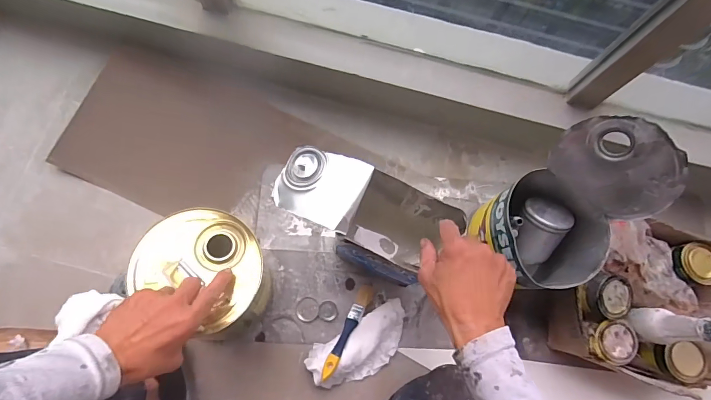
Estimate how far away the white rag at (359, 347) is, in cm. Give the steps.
Edges: (306, 369), (404, 311)
Actual size ~ 19.5 cm
Apparent size = sqrt((404 - 306)**2 + (369 - 311)**2) = 114 px
Focal length ~ 380 px
Distance = focal length * actual size / apparent size = 380 * 19.5 / 114 = 65.0 cm
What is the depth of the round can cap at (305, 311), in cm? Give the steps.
Edges: (307, 296), (307, 323)
Actual size ~ 4.8 cm
Apparent size = 323 - 296 = 27 px
Distance = focal length * actual size / apparent size = 380 * 4.8 / 27 = 67.6 cm
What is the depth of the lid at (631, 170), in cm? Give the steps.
Edges: (547, 167), (688, 167)
Actual size ~ 19.0 cm
Apparent size = 688 - 547 = 141 px
Distance = focal length * actual size / apparent size = 380 * 19.0 / 141 = 51.2 cm
